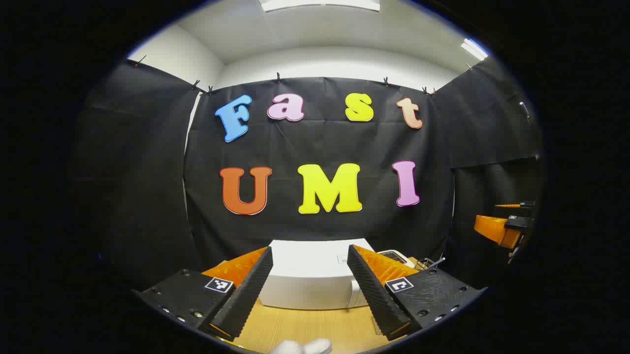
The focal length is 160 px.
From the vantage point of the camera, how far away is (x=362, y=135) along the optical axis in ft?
2.715

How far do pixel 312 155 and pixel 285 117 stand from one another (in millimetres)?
301

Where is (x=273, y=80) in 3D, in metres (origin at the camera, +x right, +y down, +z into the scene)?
(-0.267, -0.756, 0.834)

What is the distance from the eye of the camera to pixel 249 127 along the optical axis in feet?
2.652

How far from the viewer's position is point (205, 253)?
0.702 m

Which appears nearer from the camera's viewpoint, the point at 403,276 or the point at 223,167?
the point at 403,276

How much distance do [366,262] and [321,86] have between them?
41.40 inches

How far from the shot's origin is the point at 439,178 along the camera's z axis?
2.482 feet

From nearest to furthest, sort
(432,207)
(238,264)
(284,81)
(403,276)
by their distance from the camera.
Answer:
(403,276) → (238,264) → (432,207) → (284,81)

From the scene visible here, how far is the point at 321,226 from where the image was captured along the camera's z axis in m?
0.783

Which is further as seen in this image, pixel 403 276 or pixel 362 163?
pixel 362 163

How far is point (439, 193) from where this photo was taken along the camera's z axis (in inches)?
29.33

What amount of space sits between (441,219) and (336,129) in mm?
921

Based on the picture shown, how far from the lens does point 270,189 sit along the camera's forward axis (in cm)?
78.6

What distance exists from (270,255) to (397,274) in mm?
114

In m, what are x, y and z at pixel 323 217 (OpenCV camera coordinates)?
(0.051, 0.222, 0.788)

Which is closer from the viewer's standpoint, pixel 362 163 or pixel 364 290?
pixel 364 290

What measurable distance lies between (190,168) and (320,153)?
77.8 cm

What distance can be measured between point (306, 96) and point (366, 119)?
401 mm

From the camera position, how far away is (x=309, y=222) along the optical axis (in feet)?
2.570

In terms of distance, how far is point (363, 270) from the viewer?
0.097 meters

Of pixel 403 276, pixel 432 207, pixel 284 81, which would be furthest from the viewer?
pixel 284 81

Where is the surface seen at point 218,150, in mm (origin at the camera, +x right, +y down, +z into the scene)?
(-548, -190, 778)
